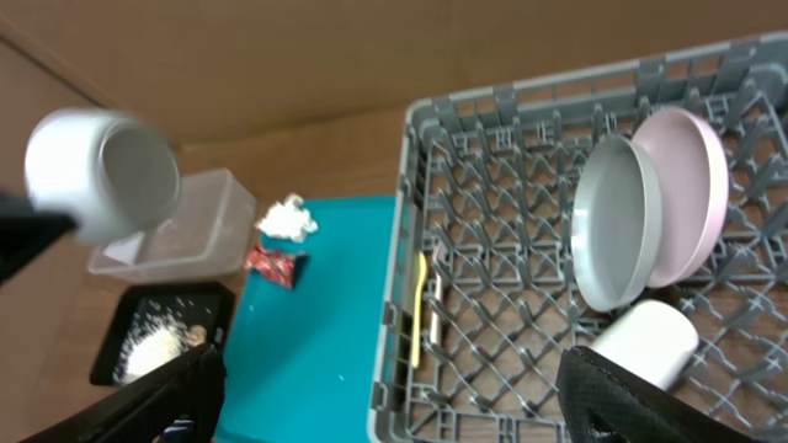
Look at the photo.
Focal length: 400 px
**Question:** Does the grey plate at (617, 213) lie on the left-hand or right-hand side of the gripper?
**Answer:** Right, I think.

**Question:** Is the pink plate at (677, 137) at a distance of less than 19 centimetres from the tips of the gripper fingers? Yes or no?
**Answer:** No.

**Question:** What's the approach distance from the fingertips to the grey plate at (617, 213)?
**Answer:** Looks like 12.9 inches.

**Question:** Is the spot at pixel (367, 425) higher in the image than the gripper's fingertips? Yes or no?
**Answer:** No.

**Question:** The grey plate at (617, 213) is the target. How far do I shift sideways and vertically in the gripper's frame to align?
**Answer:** Move 9.7 inches to the right and 4.1 inches down.

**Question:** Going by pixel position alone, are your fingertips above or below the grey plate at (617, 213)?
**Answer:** In the picture, the fingertips are below the grey plate at (617, 213).

